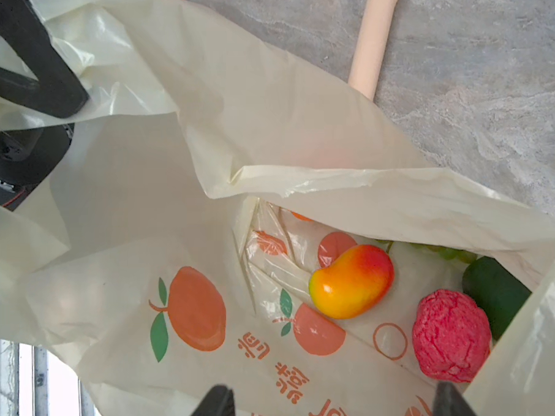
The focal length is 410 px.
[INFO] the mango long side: 7.4 cm
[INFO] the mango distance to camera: 34.4 cm
